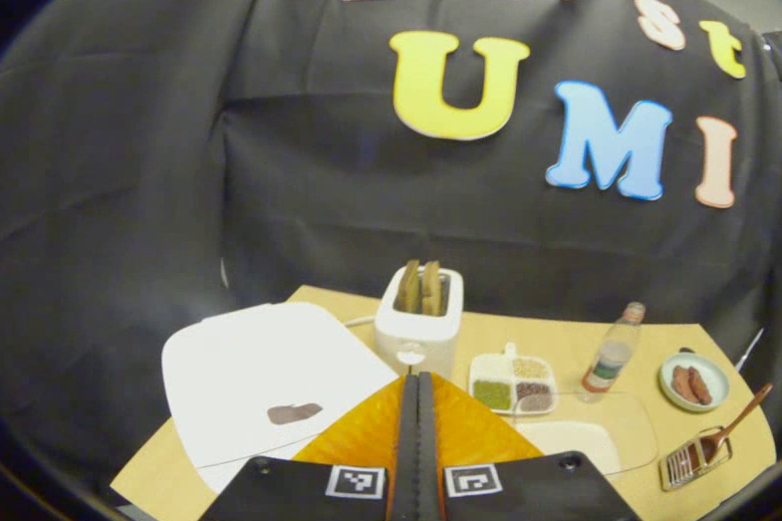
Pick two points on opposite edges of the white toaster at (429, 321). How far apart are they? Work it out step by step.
Physical size ≈ 14.0 cm
Edge pixels: (375, 314), (459, 325)
Size in the image = √((459 - 375)² + (325 - 314)²) = 85 px
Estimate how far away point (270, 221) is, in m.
0.882
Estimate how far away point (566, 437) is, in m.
0.387
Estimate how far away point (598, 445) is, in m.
0.353
